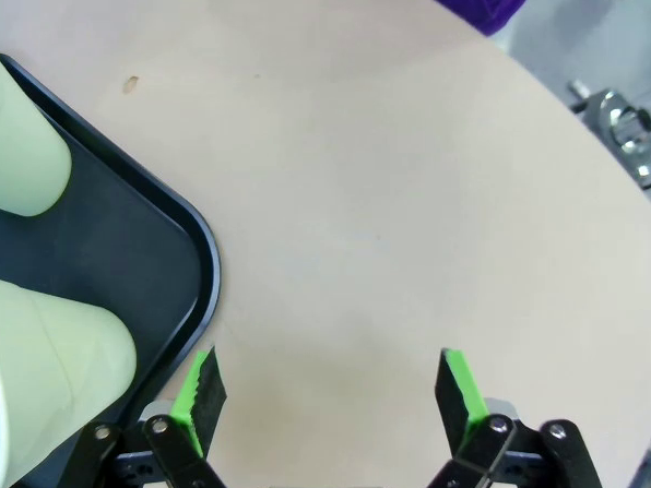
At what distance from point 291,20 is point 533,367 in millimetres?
333

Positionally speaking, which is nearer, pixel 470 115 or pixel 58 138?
pixel 58 138

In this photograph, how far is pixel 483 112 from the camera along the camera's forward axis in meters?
0.293

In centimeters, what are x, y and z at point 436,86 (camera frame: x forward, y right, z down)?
(29.0, 8.8, -12.5)

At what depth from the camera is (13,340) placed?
94 millimetres

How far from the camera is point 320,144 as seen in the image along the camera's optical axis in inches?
10.66

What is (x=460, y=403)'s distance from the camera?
10.6cm

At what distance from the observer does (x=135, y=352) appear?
0.745ft

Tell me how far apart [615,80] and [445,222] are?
6.500 feet

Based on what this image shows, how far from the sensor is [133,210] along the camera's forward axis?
0.240 metres

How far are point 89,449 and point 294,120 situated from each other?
241mm

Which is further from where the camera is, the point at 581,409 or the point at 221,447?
the point at 581,409

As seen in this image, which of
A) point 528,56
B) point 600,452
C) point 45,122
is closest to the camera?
point 45,122

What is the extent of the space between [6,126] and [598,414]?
46.8 centimetres

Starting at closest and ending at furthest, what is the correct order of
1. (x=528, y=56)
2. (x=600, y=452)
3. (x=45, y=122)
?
(x=45, y=122) → (x=600, y=452) → (x=528, y=56)

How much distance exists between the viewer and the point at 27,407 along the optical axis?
0.295 ft

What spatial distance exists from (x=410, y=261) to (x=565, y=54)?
69.94 inches

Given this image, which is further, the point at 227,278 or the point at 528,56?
the point at 528,56

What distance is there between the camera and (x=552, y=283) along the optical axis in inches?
10.93

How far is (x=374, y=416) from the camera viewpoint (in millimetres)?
245

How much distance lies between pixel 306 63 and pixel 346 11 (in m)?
0.068

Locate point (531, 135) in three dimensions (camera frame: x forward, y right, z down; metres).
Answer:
(0.298, 0.175, -0.093)

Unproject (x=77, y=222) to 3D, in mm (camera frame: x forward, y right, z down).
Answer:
(234, -169, -15)
